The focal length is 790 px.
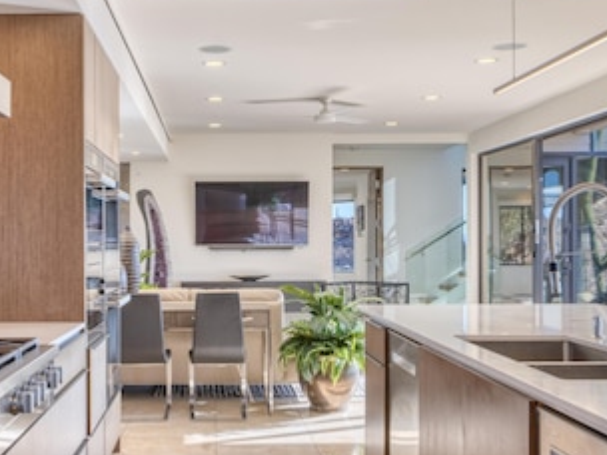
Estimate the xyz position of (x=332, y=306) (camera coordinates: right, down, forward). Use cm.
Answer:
(19, 55, 560)

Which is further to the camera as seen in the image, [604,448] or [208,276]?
[208,276]

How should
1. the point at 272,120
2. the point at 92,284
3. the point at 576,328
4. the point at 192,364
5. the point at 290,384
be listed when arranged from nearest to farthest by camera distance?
the point at 576,328
the point at 92,284
the point at 192,364
the point at 290,384
the point at 272,120

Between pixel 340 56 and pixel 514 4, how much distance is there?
142 centimetres

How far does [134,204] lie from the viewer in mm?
9436

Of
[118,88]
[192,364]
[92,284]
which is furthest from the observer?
[192,364]

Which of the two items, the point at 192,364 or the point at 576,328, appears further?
the point at 192,364

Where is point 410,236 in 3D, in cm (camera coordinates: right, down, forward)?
(144, 12, 1115)

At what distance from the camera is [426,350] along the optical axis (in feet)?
8.70

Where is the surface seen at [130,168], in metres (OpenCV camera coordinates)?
(-2.11, -0.72, 9.49)

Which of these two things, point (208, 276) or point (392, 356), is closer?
point (392, 356)

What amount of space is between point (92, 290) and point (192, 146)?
6267 mm

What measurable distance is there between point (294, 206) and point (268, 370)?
13.6ft

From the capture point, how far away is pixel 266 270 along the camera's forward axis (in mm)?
9630

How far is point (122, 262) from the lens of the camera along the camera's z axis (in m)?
4.66

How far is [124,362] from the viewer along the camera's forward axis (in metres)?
5.34

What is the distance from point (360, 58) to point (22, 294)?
10.5 ft

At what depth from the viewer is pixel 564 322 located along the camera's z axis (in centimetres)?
310

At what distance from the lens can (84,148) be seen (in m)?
3.18

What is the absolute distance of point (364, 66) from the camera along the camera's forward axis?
581cm

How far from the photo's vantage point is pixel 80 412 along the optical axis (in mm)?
3025

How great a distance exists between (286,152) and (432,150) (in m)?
2.56

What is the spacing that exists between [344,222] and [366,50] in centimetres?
613
